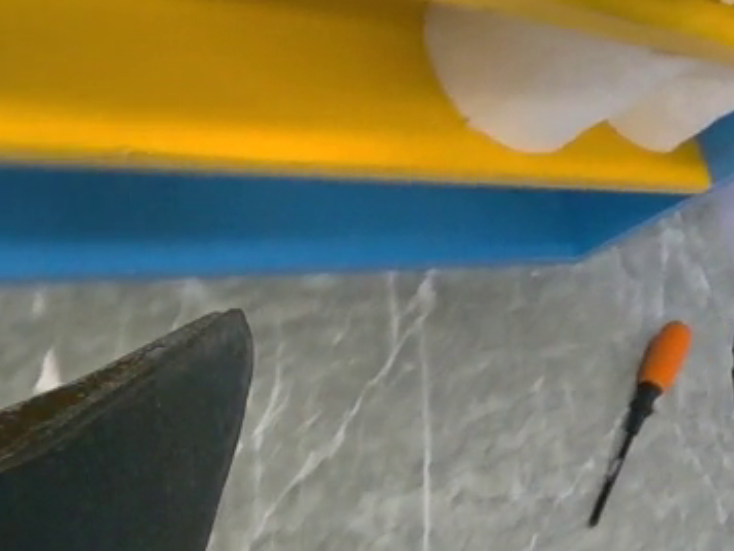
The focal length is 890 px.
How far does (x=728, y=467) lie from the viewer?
686mm

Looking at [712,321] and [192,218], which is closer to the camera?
[192,218]

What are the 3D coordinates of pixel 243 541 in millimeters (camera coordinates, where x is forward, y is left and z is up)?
(467, 59, -133)

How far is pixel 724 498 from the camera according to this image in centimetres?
66.8

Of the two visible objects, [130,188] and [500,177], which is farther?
[130,188]

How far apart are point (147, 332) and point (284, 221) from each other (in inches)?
4.07

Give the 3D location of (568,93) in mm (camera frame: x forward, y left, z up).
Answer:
(417, -97, 88)

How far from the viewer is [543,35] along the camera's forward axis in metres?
0.40

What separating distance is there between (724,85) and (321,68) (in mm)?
224

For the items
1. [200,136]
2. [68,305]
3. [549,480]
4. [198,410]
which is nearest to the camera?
[198,410]

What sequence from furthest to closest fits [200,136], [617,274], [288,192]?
1. [617,274]
2. [288,192]
3. [200,136]

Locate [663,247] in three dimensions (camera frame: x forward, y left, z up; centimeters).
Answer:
(74.1, -25.7, 2.3)

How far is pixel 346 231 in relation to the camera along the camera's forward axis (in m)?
0.56

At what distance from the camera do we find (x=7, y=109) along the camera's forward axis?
1.078ft

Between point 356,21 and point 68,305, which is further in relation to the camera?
point 68,305

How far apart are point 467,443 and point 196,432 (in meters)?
0.45

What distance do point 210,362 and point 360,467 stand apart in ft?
1.28

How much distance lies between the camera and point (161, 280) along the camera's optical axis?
495 millimetres

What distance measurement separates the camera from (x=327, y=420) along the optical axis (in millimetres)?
515

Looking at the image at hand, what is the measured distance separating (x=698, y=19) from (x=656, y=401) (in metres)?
0.39

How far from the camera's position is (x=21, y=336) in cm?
44.9

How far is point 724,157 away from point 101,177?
37.3 centimetres

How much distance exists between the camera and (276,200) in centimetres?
53.7
